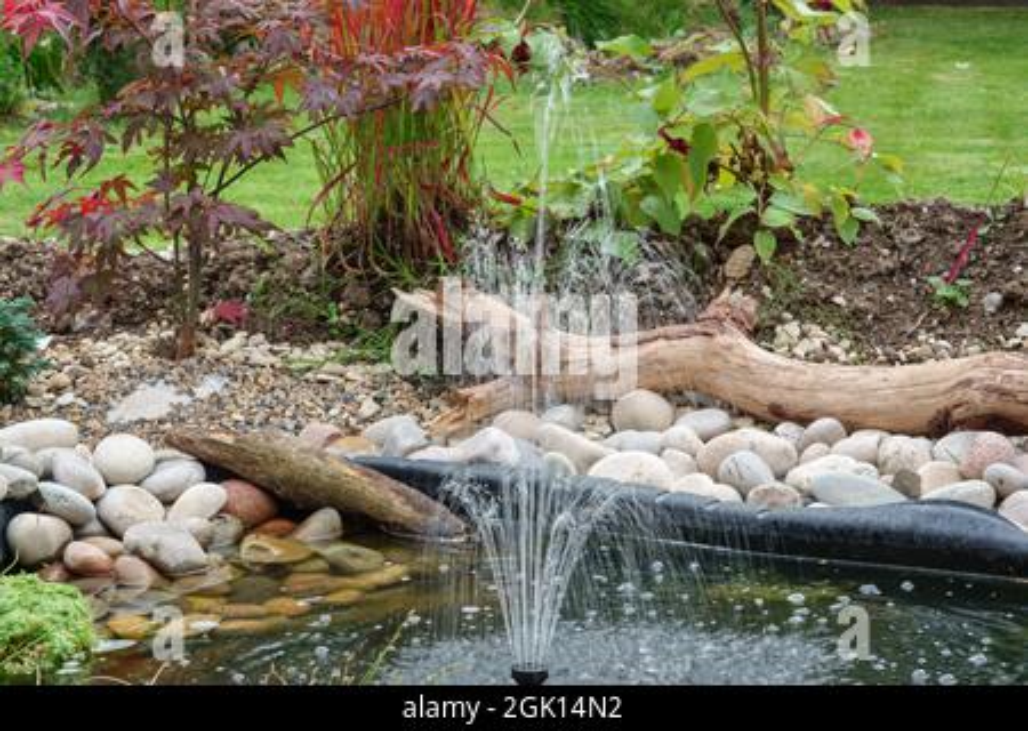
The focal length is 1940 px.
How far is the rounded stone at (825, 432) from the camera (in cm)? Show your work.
Edges: (800, 439), (846, 432)
Actual span ≈ 14.3 cm
Apparent span = sqrt((846 - 800)^2 + (439 - 432)^2) = 47 px
Depth = focal length * actual span / apparent span = 1940 * 14.3 / 47 = 590.3 cm
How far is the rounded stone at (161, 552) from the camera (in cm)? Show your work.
Edges: (133, 525), (203, 569)
Actual span ≈ 22.3 cm
Apparent span = sqrt((203 - 133)^2 + (569 - 525)^2) = 83 px
Depth = focal length * actual span / apparent span = 1940 * 22.3 / 83 = 521.2 cm
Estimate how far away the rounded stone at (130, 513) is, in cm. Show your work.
Edges: (96, 511), (165, 511)
Actual span ≈ 19.1 cm
Apparent span = 165 - 96 = 69 px
Depth = focal length * actual span / apparent span = 1940 * 19.1 / 69 = 537.0 cm
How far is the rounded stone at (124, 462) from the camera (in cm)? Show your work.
Edges: (92, 458), (156, 458)
Actual span ≈ 18.2 cm
Apparent span = 156 - 92 = 64 px
Depth = focal length * actual span / apparent span = 1940 * 18.2 / 64 = 551.7 cm
